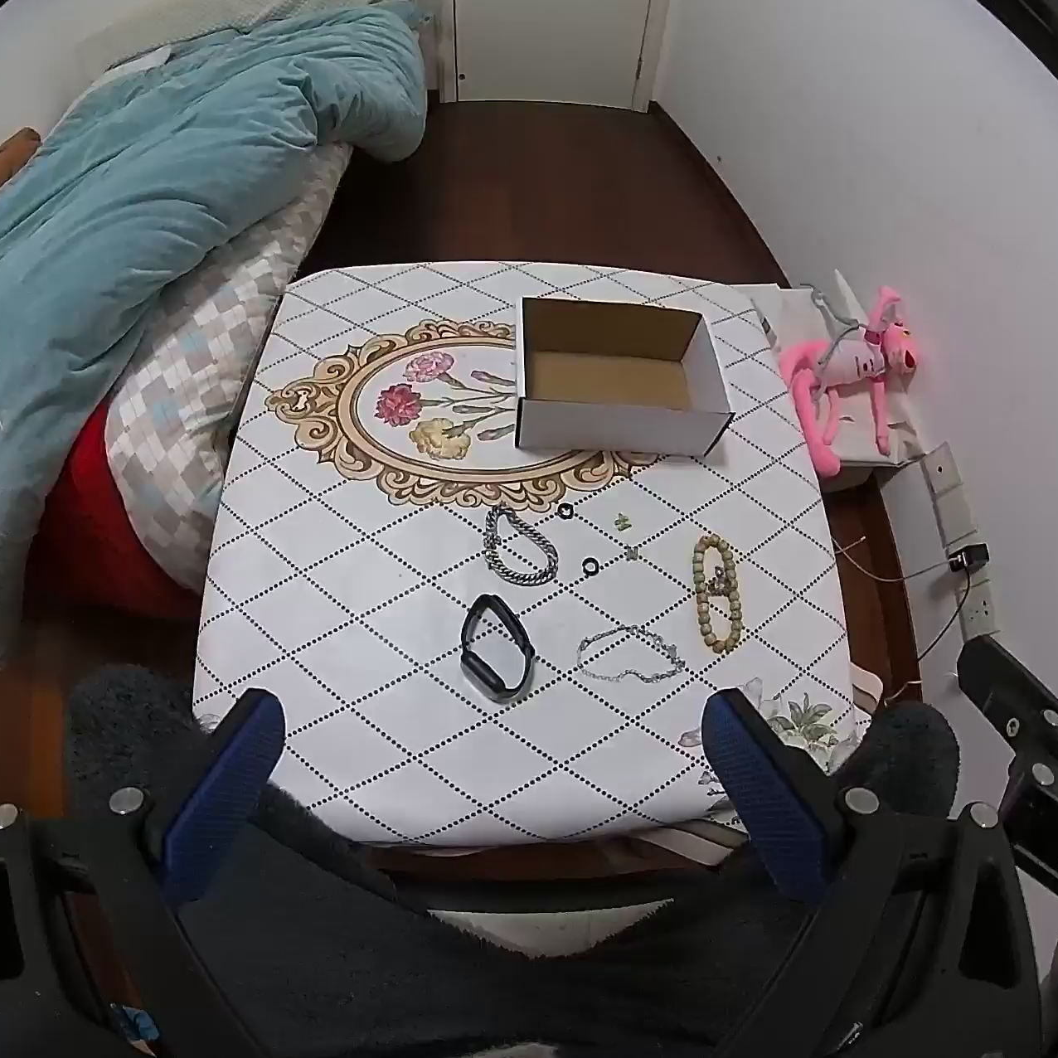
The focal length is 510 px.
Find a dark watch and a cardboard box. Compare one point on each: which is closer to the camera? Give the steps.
Dark watch: pixel (487, 603), depth: about 38.5 cm
Cardboard box: pixel (607, 375), depth: about 46.6 cm
Compare the depths: 38.5 < 46.6
Closer: dark watch
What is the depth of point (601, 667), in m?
0.370
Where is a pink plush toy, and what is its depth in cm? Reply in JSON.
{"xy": [809, 367], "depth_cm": 78.4}
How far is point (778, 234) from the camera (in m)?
1.038
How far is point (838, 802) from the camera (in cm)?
6.3
